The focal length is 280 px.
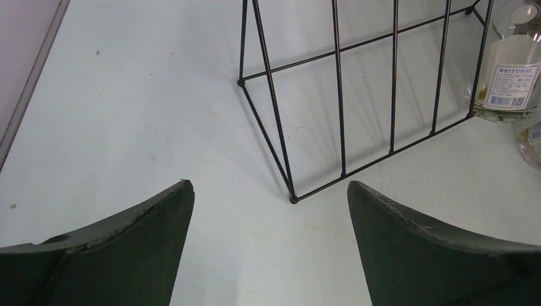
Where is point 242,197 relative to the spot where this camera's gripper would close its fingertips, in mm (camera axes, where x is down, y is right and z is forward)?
(42, -39, 220)

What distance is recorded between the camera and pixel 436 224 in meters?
0.086

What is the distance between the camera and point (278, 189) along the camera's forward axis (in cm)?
38.2

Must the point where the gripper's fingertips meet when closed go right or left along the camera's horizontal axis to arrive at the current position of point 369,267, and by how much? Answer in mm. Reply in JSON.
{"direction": "right", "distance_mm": 44}

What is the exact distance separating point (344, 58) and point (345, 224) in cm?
27.7

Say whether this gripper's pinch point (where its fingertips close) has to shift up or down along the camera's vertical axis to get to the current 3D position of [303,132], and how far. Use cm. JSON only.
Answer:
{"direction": "up", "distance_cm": 4.9}

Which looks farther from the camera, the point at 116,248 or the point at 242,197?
the point at 242,197

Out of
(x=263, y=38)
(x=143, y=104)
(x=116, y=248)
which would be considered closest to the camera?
(x=116, y=248)

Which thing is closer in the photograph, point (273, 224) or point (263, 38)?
point (263, 38)

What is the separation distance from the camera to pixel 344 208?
38.9 centimetres

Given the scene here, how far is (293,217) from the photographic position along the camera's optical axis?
374 mm

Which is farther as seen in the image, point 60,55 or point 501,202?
point 501,202

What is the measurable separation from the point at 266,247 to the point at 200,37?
0.336m

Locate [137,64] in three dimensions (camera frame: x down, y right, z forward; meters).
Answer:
(-0.133, -0.201, 0.405)

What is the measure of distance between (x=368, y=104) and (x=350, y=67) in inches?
2.86

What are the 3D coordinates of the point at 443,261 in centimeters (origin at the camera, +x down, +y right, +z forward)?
(2.6, 4.1, 6.6)

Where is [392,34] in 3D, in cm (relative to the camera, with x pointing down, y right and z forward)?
(-22.0, 22.2, 50.3)

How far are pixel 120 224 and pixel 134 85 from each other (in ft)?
1.196

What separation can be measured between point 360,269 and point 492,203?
0.830 feet

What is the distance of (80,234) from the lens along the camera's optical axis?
0.078 meters

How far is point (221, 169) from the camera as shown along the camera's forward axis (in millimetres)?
377

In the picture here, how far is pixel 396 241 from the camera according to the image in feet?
0.297

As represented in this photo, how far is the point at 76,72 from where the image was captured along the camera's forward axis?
0.385 meters

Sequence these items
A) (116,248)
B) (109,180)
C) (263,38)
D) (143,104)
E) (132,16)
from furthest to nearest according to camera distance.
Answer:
(132,16) > (143,104) > (109,180) > (263,38) > (116,248)

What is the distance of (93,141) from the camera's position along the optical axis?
360mm

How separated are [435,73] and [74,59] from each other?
23.28 inches

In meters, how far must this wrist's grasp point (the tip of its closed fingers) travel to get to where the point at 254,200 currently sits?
0.228
